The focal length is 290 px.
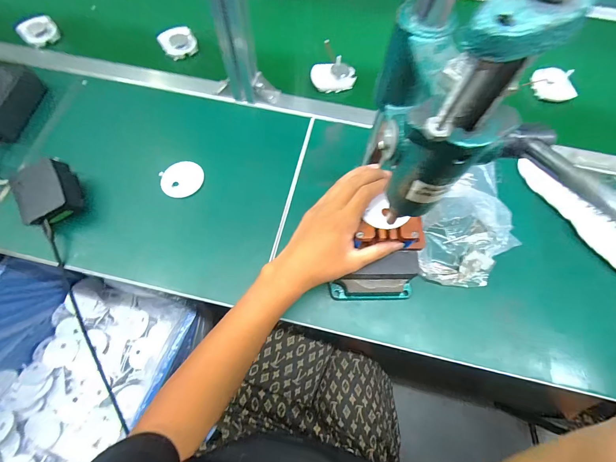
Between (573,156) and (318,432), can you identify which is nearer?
(318,432)

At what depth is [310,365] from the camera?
48.1 centimetres

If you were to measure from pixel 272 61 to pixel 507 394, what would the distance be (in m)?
1.247

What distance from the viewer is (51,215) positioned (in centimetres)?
39.7

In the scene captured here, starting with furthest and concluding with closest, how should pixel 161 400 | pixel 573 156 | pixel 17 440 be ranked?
pixel 17 440 → pixel 573 156 → pixel 161 400

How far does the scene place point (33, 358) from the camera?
2.176 feet

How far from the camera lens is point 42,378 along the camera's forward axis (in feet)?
2.097

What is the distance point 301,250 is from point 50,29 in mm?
664

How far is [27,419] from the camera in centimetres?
60.9

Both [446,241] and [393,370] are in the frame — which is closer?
[446,241]

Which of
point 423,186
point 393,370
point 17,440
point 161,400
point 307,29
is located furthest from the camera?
point 393,370

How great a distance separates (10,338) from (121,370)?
21.3 centimetres

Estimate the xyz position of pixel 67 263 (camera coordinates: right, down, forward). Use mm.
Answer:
(-337, 46, 411)

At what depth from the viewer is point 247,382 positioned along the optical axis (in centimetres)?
46.8

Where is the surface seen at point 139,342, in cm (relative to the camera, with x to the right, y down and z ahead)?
(-38.4, 25.3, 66.9)

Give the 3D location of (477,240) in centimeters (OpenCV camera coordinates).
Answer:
(24.7, 1.4, 42.8)

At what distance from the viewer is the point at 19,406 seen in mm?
606

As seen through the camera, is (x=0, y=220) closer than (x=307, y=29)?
Yes

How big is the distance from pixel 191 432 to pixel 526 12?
1.330ft

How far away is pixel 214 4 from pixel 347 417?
2.031 feet

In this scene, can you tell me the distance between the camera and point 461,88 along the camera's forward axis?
13.6cm

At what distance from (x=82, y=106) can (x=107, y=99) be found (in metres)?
0.044

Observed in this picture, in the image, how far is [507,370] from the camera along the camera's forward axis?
374mm
